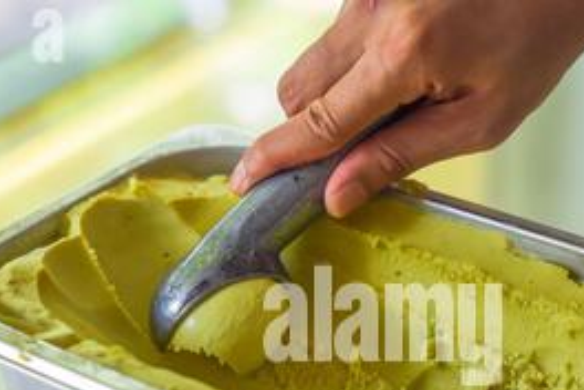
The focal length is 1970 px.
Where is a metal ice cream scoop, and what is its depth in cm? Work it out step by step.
Position in the image: (248, 238)
Opposite edges: (151, 326), (410, 107)
Apparent size = sqrt((410 - 151)^2 + (326 - 107)^2) = 339 px
Physical size ≈ 12.5 cm
Depth = focal length * physical size / apparent size = 1970 * 12.5 / 339 = 72.6 cm
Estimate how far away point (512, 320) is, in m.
0.720
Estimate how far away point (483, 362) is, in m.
0.723
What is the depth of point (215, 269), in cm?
71.8
